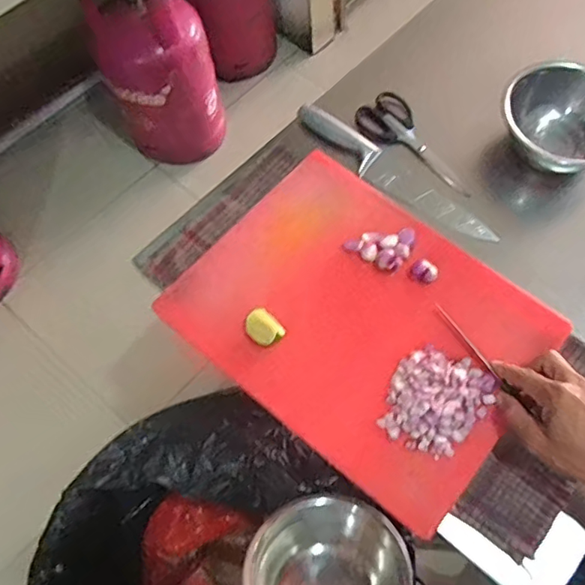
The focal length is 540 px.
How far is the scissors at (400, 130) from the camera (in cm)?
73.8
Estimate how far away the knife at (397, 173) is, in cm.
71.9
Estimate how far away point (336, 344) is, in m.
0.596
